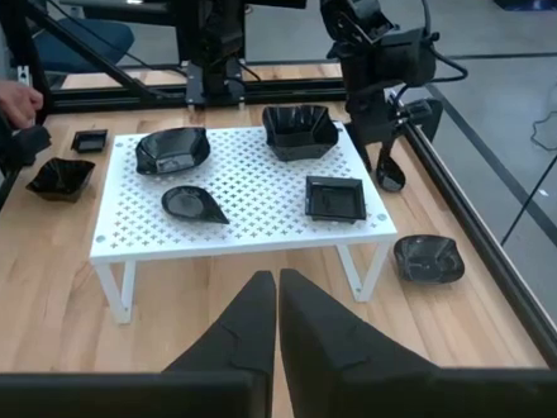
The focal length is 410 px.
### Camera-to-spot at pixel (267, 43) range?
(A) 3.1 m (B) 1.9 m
A

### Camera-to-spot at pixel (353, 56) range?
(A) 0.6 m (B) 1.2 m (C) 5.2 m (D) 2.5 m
A

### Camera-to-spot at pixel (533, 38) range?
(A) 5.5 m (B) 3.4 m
B

